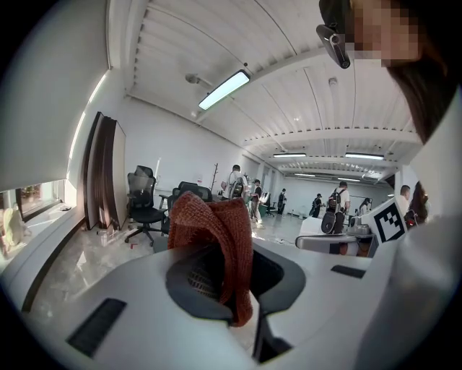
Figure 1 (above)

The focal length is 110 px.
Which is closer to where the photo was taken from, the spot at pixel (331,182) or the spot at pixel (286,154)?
the spot at pixel (286,154)
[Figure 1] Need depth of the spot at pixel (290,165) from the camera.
480 cm
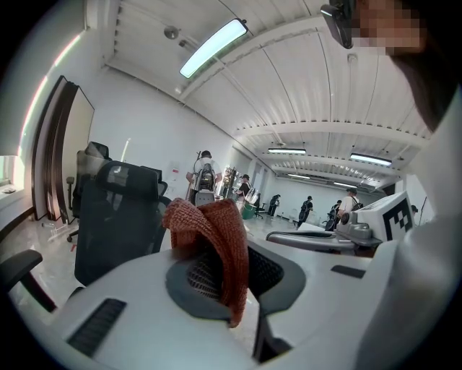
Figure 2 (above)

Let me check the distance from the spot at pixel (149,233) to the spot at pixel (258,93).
251 cm
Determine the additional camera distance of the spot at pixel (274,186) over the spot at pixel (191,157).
256 cm
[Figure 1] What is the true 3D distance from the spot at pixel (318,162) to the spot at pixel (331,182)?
165 cm
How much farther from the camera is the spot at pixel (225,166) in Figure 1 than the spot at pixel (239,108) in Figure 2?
141 cm
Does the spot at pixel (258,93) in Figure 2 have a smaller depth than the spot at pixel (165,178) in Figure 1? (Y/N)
Y
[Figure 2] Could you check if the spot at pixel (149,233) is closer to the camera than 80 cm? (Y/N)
Y
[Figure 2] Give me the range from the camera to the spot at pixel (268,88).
151 cm
